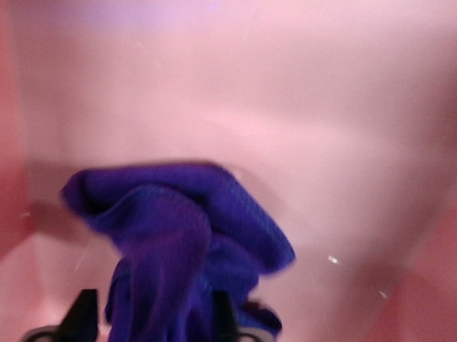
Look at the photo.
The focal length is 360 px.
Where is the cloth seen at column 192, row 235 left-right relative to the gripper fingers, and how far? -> Right 0.016 metres.
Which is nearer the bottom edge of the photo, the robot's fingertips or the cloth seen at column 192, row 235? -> The robot's fingertips.
